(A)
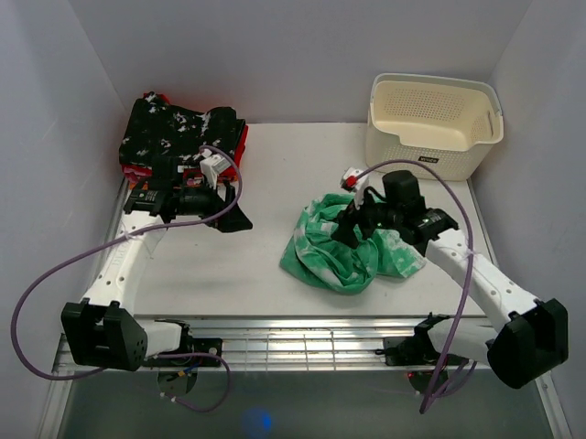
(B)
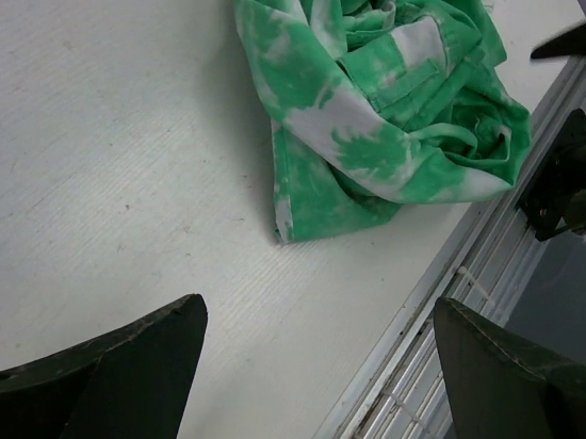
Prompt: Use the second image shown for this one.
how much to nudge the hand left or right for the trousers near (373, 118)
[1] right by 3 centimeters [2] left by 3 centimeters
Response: 1

